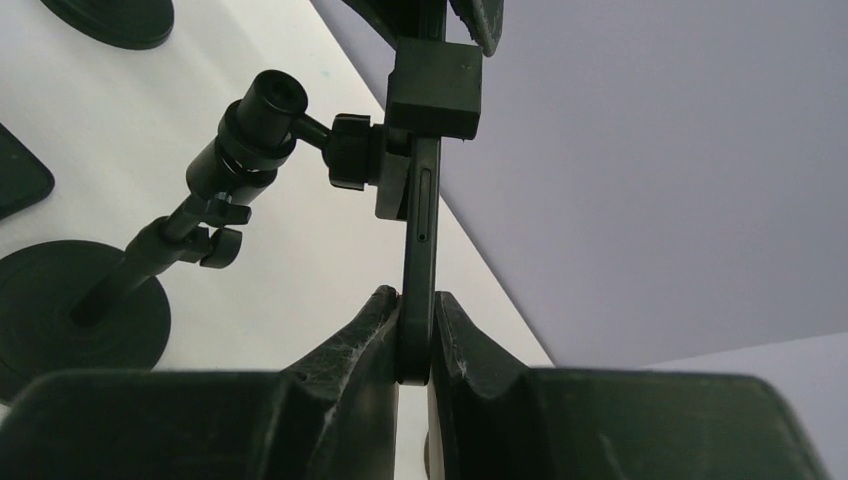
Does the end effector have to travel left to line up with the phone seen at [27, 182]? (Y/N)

Y

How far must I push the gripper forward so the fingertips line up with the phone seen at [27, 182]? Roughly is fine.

13 centimeters

